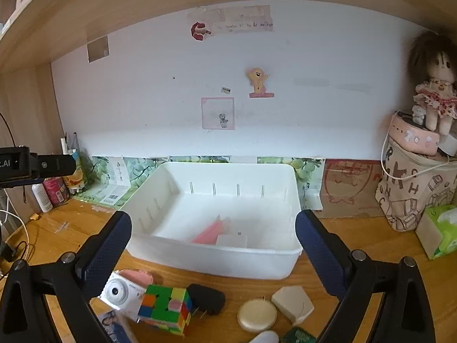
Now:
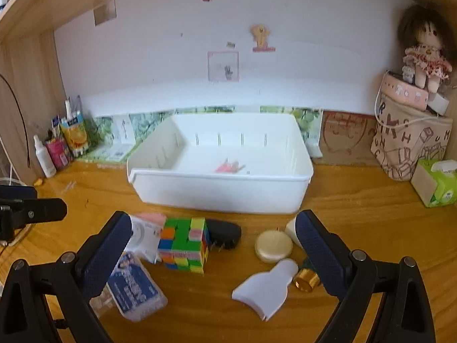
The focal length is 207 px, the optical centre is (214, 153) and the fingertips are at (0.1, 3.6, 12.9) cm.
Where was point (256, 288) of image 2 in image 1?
out of view
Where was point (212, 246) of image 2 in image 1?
[195, 312]
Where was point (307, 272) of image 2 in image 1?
out of view
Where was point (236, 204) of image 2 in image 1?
[224, 270]
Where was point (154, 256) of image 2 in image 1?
[137, 317]
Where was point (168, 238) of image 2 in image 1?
[148, 305]
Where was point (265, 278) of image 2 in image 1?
out of view
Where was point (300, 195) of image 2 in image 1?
[291, 266]
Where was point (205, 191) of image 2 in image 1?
[193, 257]
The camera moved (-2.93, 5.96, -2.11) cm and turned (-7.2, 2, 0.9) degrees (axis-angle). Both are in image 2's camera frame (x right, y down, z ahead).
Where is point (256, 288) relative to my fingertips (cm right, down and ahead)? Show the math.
In image 1: out of view, so can't triangulate
Depth by eye ≈ 19.5 cm
Right of the camera ≈ 4.8 cm
Down from the camera ≈ 15.4 cm
From the fingertips = (right, down, depth) − fingertips = (4.8, 15.4, 19.5) − (0.1, 3.6, 12.9) = (4.7, 11.8, 6.6) cm
Between the fingers? no
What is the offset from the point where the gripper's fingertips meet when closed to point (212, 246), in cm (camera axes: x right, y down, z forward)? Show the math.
In image 1: (195, 312)
Lens distortion: too large to triangulate
Depth by eye ≈ 27.2 cm
Right of the camera ≈ -0.2 cm
Down from the camera ≈ 13.2 cm
From the fingertips = (right, down, depth) − fingertips = (-0.2, 13.2, 27.2) − (0.1, 3.6, 12.9) = (-0.3, 9.6, 14.3) cm
Between the fingers? no
